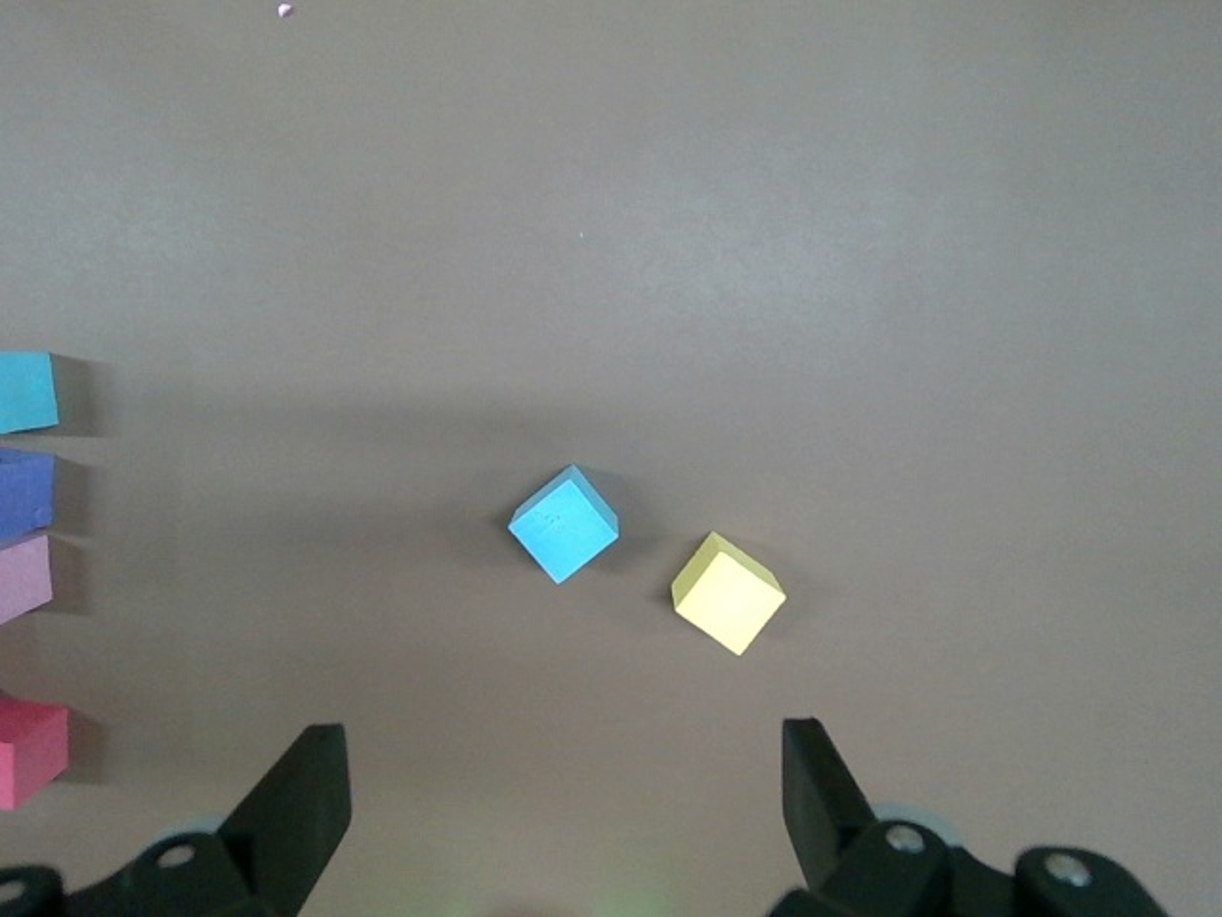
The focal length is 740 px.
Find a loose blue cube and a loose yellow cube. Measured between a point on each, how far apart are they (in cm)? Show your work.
Loose blue cube: pixel (564, 526), depth ≈ 55.5 cm
Loose yellow cube: pixel (730, 595), depth ≈ 56.3 cm
Difference in the image plane ≈ 13.6 cm
Depth difference = 56.3 − 55.5 = 0.8 cm
Total distance = √(difference in the image plane² + depth difference²) = √(13.6² + 0.8²) = 13.6 cm
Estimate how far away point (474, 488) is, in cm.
60.8
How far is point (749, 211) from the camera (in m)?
0.564
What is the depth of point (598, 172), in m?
0.560
